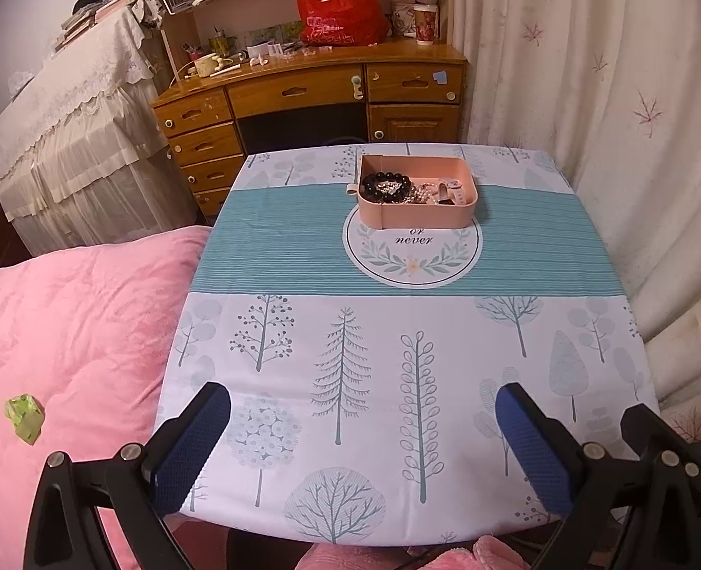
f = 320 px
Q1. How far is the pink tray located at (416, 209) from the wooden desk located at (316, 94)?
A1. ~83.8cm

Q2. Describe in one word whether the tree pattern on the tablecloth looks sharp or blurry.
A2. Sharp

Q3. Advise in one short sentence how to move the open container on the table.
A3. Grip it gently by its sides and keep it level so the items inside don't spill.

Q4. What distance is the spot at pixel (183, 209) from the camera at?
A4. ~144.1cm

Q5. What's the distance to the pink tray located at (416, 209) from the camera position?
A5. ~44.5cm

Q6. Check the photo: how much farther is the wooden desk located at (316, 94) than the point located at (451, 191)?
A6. ~49.4cm

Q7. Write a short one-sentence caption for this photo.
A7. A robot gripper faces a table with a tree-patterned cloth and a small open container of beaded accessories in a home.

